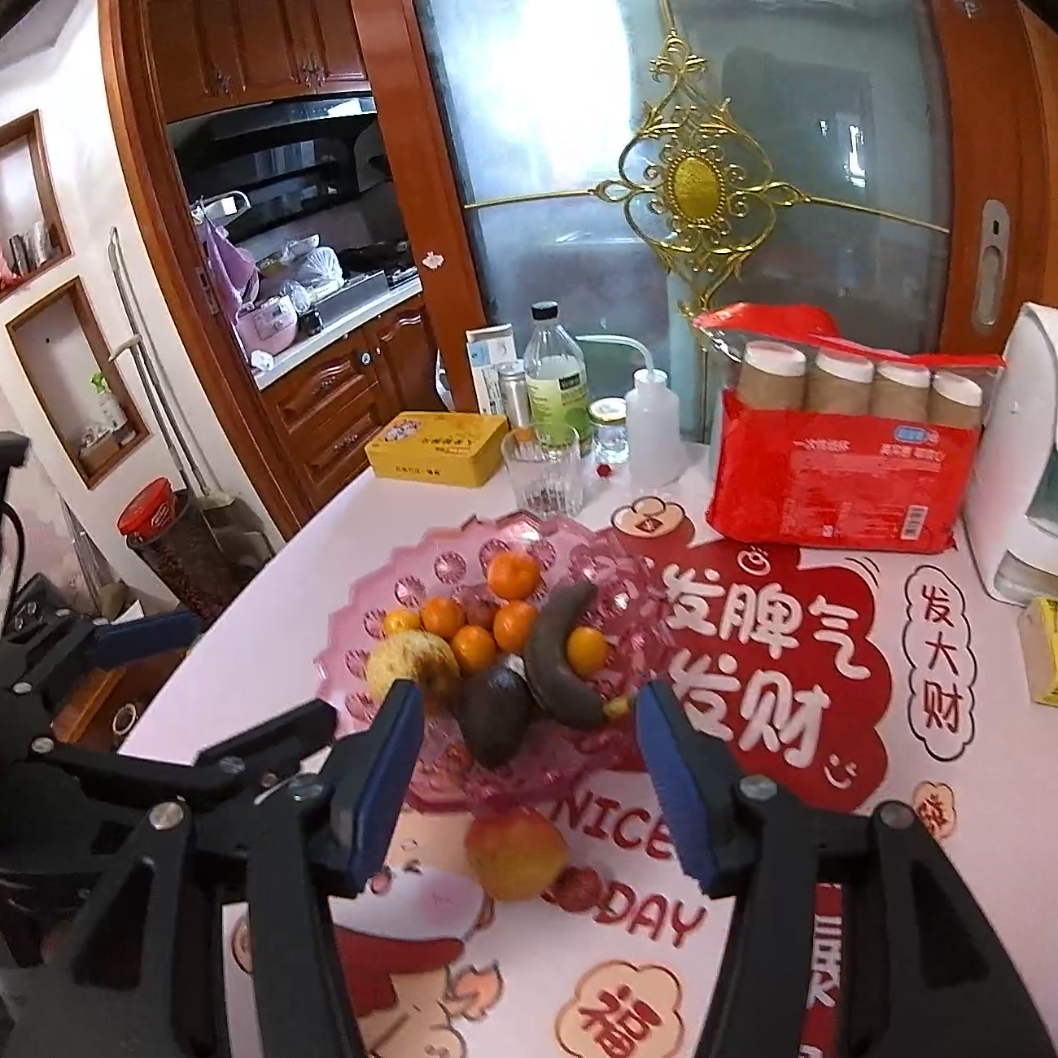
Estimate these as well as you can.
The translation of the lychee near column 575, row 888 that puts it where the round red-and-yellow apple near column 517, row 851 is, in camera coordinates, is 1.4 inches left, 1.4 inches up and 0.3 inches back.
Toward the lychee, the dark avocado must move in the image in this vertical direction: down.
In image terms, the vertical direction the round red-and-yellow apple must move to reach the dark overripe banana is up.
